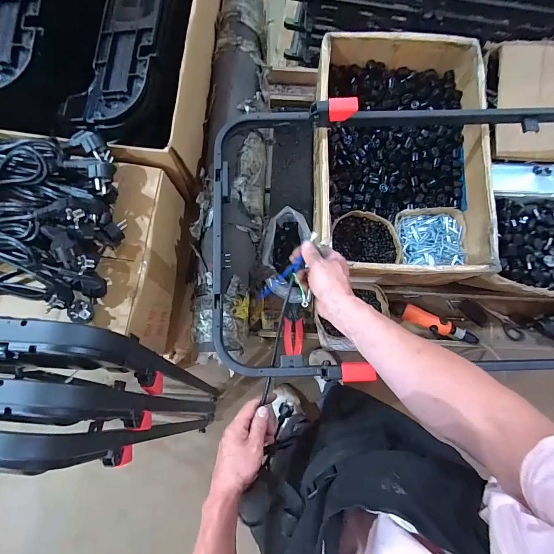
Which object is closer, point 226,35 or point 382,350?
point 382,350

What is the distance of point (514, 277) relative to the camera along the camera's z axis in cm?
73.8

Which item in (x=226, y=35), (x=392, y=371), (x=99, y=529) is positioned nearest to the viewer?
(x=392, y=371)

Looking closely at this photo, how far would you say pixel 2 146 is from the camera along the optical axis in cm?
49.9

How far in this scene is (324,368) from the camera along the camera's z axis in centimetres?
52.8

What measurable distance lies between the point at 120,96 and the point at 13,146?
0.612 feet

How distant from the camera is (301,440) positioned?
2.238ft

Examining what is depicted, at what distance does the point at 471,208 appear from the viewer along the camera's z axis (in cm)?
71.7

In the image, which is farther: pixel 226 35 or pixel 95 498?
pixel 95 498

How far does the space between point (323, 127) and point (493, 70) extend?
0.47 meters

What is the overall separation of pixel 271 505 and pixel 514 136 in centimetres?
91.8

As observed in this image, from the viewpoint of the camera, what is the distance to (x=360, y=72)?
2.473ft

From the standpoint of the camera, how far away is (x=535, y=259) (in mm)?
749

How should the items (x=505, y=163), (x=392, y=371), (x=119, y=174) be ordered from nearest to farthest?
1. (x=392, y=371)
2. (x=119, y=174)
3. (x=505, y=163)

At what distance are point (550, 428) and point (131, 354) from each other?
0.56m

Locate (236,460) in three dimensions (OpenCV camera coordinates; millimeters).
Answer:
(-61, 278, 493)

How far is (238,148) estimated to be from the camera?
0.64 meters

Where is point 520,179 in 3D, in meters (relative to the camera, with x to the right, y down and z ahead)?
(0.597, -0.240, 0.797)

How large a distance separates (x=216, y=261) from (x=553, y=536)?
0.51m

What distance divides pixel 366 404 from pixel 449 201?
52.6cm

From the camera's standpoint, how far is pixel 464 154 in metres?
0.75

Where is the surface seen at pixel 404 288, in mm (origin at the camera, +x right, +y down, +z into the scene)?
(315, 28, 799)

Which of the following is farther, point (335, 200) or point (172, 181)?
point (335, 200)
